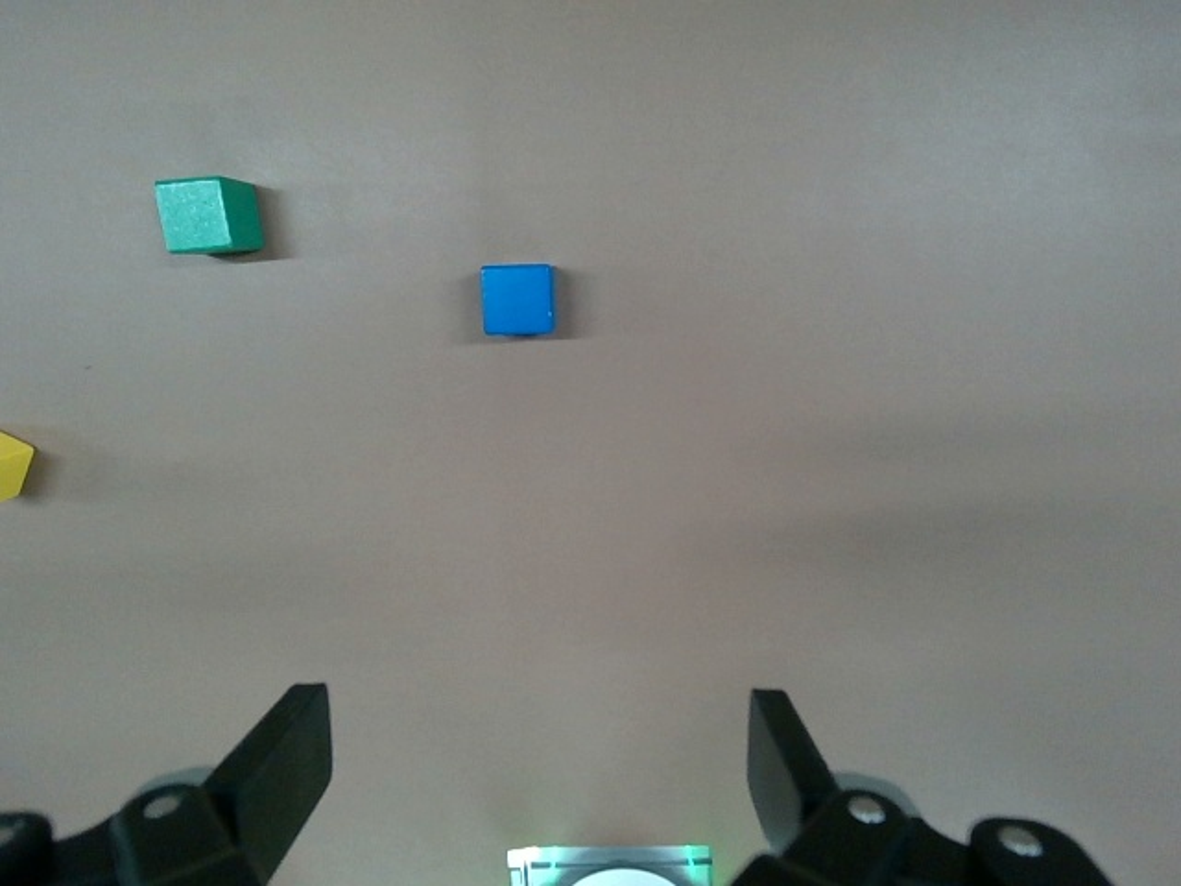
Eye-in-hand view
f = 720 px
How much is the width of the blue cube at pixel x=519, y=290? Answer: About 2.0 inches.
